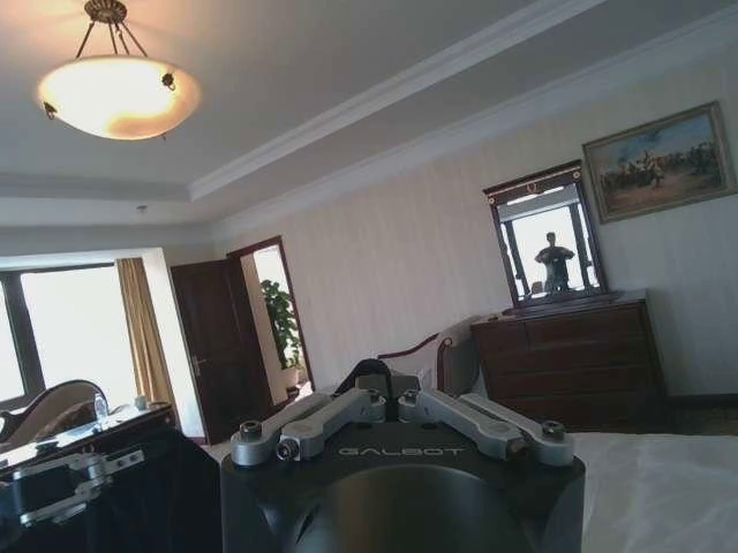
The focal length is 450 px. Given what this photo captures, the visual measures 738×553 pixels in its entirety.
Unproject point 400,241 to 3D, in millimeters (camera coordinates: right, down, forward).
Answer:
(338, -353, 4070)

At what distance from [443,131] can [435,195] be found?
0.518m

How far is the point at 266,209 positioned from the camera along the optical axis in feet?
16.086

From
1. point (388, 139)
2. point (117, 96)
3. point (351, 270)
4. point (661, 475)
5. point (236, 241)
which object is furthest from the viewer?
point (236, 241)

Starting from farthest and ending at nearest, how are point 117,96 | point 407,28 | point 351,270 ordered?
point 351,270 → point 407,28 → point 117,96

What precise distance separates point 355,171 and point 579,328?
237.9 centimetres

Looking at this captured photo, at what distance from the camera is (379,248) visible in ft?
13.760

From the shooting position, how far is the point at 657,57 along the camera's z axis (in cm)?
289.6

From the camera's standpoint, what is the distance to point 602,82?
3.075m

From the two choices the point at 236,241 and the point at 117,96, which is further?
the point at 236,241

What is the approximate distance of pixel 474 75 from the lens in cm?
277.4

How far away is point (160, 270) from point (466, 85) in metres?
3.557

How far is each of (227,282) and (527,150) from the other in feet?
11.475

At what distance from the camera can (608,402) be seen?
2883 millimetres

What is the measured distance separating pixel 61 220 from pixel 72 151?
1.270 metres

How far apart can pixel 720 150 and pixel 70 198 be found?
4.396 metres

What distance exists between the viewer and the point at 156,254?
4.767m

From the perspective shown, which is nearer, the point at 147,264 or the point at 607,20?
the point at 607,20

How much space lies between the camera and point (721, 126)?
276.8 cm

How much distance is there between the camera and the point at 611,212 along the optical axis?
123.70 inches

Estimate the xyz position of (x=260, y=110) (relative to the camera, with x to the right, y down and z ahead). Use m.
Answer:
(-0.651, -1.081, 2.846)

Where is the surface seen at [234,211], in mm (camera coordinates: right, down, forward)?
(-1390, -751, 4888)
